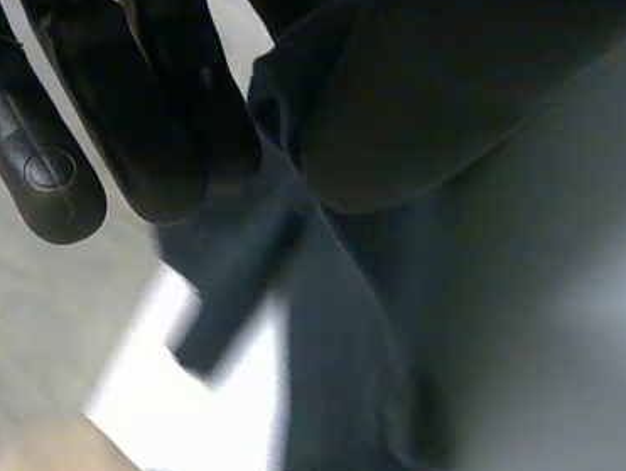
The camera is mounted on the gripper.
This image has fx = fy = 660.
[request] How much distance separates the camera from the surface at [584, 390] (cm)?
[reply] 21.2 centimetres
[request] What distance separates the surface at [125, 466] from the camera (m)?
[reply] 0.266 metres
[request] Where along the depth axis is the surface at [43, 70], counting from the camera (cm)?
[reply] 62.7 centimetres
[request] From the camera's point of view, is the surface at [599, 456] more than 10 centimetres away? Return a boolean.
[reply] True
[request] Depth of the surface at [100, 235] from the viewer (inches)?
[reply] 25.6 inches
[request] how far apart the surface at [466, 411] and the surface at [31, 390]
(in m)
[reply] 0.501 metres
